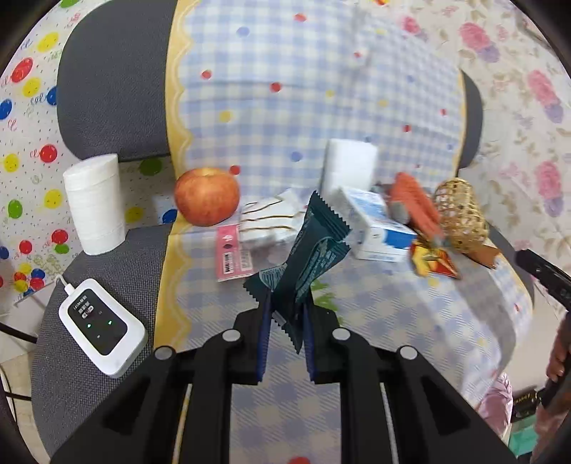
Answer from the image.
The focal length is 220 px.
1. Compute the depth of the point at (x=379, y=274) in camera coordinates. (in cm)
About 21.1cm
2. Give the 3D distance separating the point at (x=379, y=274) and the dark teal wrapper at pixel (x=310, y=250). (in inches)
About 5.7in
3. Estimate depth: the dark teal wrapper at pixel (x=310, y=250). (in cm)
About 9.9cm
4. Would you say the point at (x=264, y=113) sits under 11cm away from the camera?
No
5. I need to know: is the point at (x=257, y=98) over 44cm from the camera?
No
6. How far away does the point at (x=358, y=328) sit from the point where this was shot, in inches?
About 6.7in
